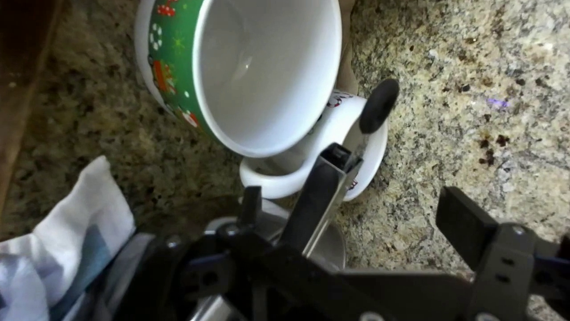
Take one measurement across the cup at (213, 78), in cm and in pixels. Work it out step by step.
Actual span ≈ 12.4 cm
Edges: (144, 78), (335, 78)
Apparent span = 335 - 144 = 191 px
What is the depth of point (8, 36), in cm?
14.9
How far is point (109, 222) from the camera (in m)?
0.20
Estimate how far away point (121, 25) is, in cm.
19.6
